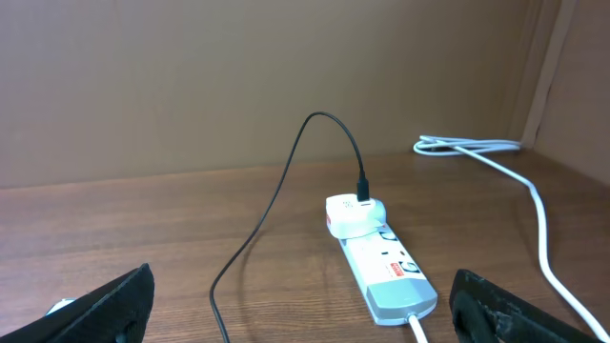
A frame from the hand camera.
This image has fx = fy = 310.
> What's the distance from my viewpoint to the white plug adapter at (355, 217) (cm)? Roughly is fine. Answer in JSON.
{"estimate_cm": 36}
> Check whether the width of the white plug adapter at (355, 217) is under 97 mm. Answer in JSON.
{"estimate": true}
